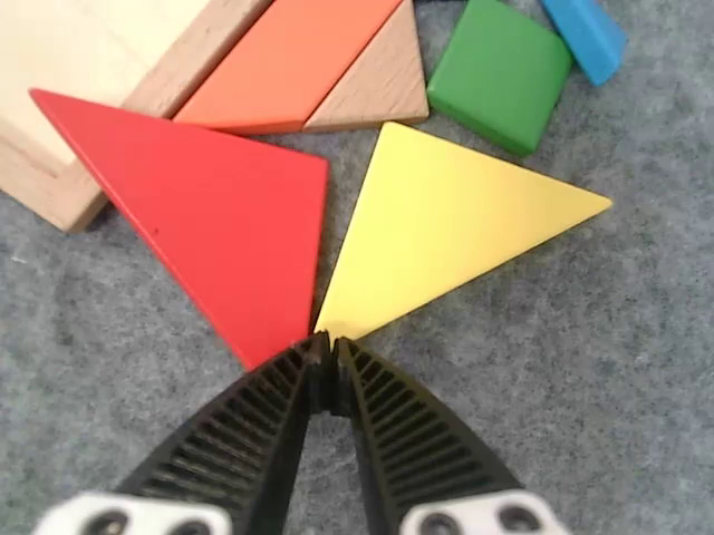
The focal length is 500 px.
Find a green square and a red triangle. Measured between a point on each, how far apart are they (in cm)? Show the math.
Green square: pixel (499, 77), depth ~ 13.9 cm
Red triangle: pixel (227, 206), depth ~ 12.2 cm
Offset in the image plane ~ 8.0 cm
Depth offset = 13.9 - 12.2 = 1.7 cm
Distance = sqrt(offset in the image plane**2 + depth offset**2) = sqrt(8.0**2 + 1.7**2) = 8.2 cm
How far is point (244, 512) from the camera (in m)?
0.075
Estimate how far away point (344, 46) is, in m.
0.131
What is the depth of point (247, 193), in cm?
12.4
